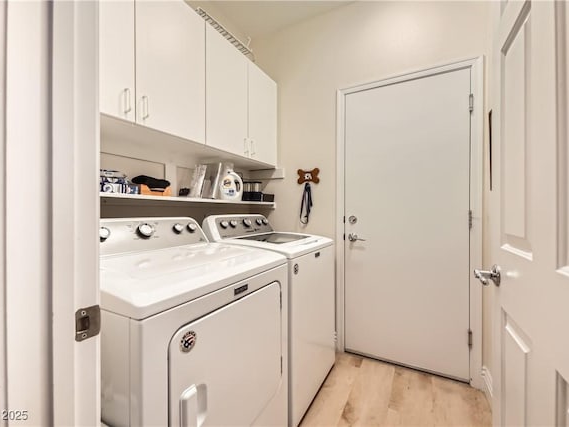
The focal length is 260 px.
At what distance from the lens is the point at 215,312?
853mm

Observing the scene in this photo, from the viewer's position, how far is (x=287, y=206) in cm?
240

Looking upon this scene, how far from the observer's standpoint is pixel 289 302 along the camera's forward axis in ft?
4.26

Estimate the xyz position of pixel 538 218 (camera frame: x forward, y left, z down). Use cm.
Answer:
(57, -57, 1)

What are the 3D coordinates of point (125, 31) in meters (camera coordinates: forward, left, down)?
(1.18, 0.71, -0.81)

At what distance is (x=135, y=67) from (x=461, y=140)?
1988 millimetres

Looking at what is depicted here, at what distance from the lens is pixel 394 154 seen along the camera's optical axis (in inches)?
77.5

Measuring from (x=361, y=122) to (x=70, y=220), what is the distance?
2.08 metres

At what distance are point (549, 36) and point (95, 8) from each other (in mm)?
886

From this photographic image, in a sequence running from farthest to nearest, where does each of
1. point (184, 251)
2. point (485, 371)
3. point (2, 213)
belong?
1. point (485, 371)
2. point (184, 251)
3. point (2, 213)

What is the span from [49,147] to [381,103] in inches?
83.2

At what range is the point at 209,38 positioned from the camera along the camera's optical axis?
1.62 metres

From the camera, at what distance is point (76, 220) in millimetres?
443

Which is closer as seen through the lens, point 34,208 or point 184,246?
point 34,208

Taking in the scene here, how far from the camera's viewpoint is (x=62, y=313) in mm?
421

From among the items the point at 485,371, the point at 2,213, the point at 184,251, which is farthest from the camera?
the point at 485,371

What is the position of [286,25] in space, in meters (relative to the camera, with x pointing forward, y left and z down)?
(2.37, -0.02, -1.72)

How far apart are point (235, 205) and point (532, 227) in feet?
6.67

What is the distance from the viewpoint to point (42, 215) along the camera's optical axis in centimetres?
40

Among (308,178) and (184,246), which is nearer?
(184,246)

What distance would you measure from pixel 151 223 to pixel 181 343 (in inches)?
33.2

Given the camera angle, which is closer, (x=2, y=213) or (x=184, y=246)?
(x=2, y=213)

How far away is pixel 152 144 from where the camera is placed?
1.55 meters
